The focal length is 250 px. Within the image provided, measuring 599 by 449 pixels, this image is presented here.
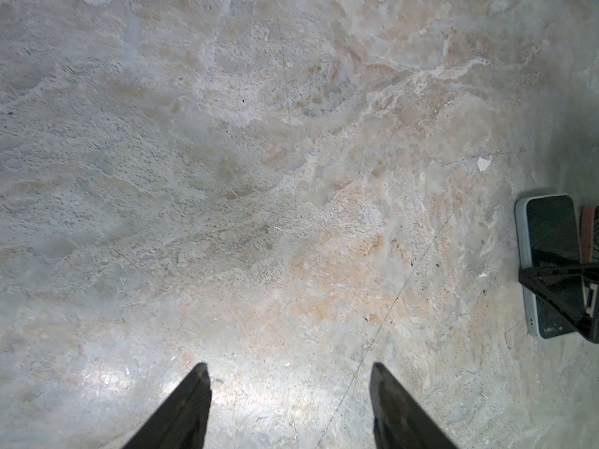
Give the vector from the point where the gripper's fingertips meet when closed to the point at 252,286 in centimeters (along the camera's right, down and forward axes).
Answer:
(-3.1, -0.9, 9.5)

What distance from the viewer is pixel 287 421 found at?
0.624ft

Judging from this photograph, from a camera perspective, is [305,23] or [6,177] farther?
[305,23]

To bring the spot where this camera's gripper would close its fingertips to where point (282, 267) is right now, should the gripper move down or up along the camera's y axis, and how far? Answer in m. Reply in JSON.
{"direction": "up", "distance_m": 0.021}

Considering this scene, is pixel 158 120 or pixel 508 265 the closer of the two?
pixel 158 120

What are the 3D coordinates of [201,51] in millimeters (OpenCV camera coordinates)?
(-73, -120, 186)

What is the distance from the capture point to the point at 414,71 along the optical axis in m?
0.259

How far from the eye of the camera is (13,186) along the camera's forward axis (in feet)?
0.463

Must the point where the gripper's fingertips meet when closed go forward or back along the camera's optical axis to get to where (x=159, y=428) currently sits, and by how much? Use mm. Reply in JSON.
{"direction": "back", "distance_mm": 31}

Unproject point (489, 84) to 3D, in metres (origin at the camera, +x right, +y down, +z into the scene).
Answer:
(0.213, -0.147, 0.298)

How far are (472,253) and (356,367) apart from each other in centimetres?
16.7

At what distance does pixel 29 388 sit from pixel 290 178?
0.206 meters

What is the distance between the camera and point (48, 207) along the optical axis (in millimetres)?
146

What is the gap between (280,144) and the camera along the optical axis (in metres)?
0.203

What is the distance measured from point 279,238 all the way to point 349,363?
0.380ft

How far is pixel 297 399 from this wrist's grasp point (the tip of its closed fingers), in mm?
127

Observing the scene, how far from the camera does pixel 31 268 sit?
0.141m

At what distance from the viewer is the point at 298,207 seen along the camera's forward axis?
20.5 centimetres

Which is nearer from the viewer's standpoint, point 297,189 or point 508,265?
point 297,189

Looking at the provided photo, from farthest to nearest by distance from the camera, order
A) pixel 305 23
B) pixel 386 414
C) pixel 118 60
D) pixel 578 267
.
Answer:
pixel 578 267 → pixel 305 23 → pixel 118 60 → pixel 386 414

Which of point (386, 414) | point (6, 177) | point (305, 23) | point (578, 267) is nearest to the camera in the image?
point (386, 414)

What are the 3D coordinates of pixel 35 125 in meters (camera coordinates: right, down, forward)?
(-0.162, -0.056, 0.147)

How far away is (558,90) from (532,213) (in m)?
0.171

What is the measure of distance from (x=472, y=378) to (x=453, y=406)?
1.34 inches

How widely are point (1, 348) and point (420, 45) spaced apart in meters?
0.397

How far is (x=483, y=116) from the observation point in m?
0.290

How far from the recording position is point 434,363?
0.245 m
